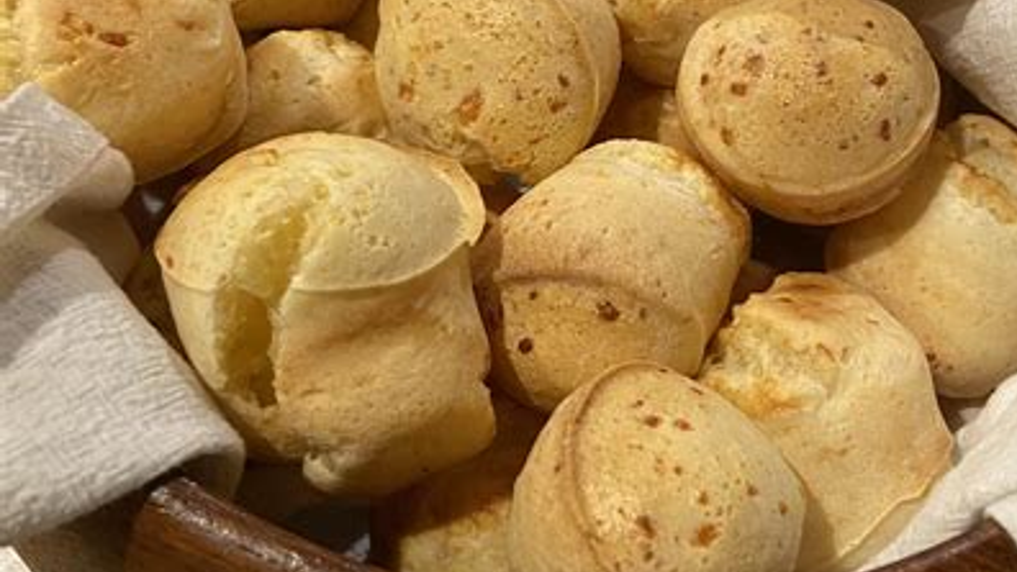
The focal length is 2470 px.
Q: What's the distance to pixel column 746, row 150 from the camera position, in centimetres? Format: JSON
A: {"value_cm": 42.1}
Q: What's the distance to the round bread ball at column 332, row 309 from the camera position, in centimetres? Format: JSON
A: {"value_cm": 38.8}
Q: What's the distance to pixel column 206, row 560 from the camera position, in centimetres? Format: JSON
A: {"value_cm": 36.2}
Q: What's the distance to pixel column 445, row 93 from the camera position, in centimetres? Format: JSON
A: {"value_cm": 43.1}
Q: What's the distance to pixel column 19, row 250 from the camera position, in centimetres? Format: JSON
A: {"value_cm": 38.2}
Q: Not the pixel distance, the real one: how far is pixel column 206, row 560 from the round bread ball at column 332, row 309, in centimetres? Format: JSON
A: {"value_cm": 4.6}
